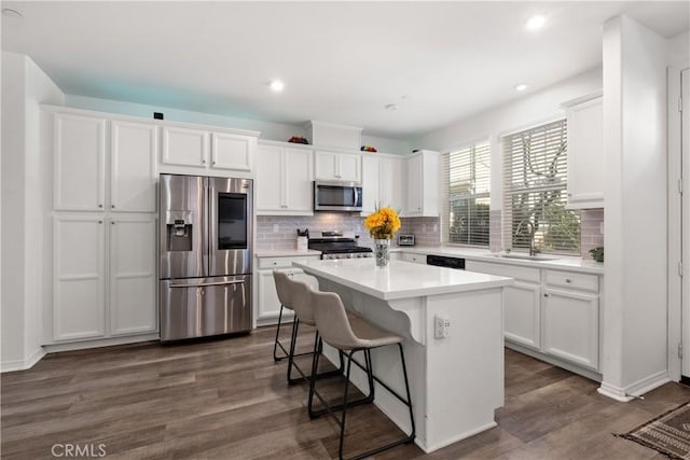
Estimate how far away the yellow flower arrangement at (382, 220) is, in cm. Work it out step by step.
Edges: (364, 222), (401, 222)
True span ~ 27.2 cm
Span in pixels = 401 - 364 = 37 px
Focal length ~ 330 px
Distance = focal length * true span / span in pixels = 330 * 27.2 / 37 = 242.6 cm
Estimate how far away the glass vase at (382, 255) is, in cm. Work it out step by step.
Edges: (382, 238), (381, 268)
True span ~ 22.2 cm
Span in pixels = sqrt((382 - 381)**2 + (268 - 238)**2) = 30 px
Distance = focal length * true span / span in pixels = 330 * 22.2 / 30 = 244.2 cm
